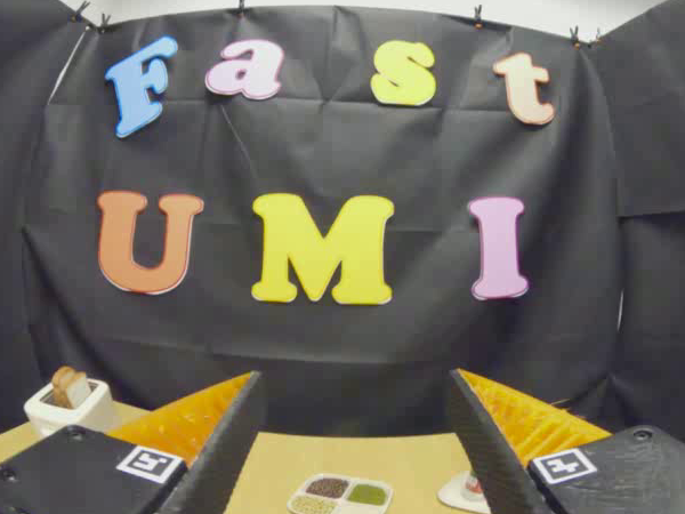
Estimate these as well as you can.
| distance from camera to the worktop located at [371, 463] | 65.2 centimeters |
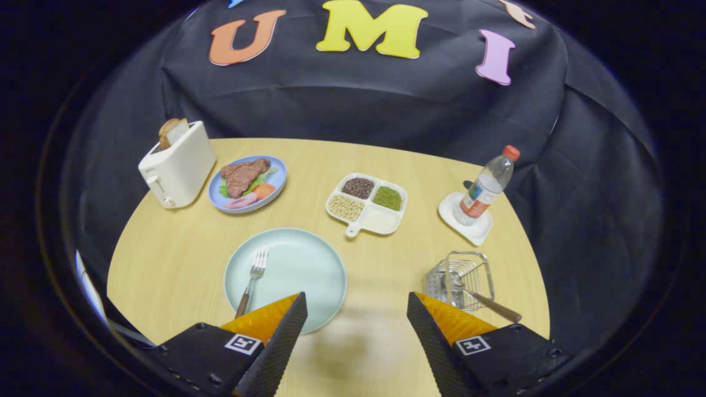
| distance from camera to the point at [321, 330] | 24.0 centimeters |
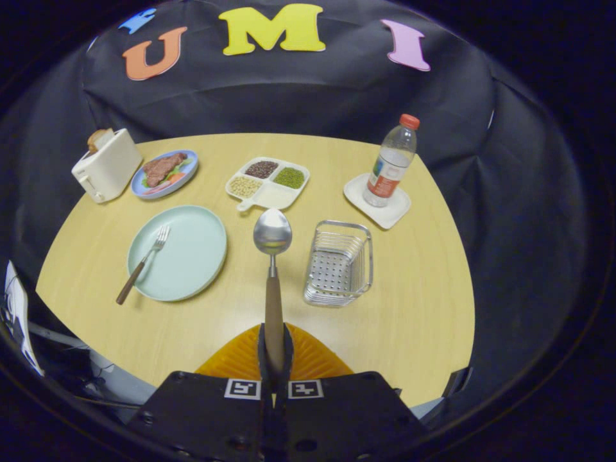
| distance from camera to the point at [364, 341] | 26.2 centimeters |
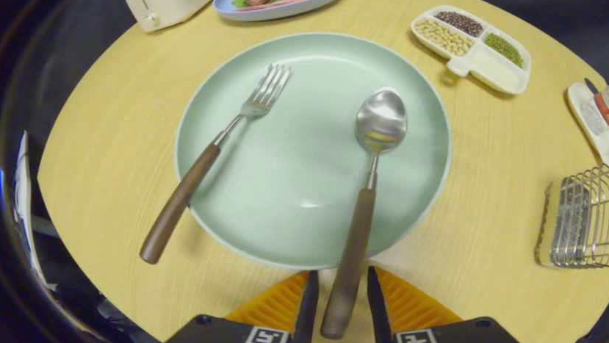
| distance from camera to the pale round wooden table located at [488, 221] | 14.5 centimeters |
